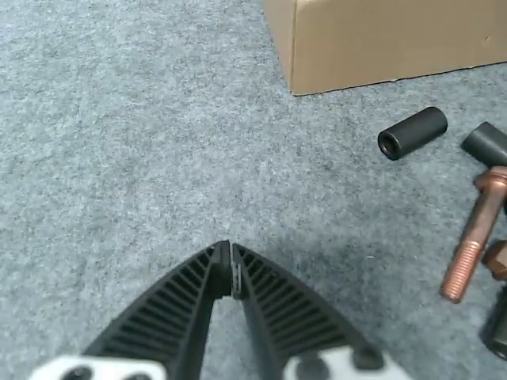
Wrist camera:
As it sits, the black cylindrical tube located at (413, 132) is 1.7 cm tall.
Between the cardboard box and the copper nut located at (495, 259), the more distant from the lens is the cardboard box.
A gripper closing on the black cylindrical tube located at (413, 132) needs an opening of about 1.7 cm.
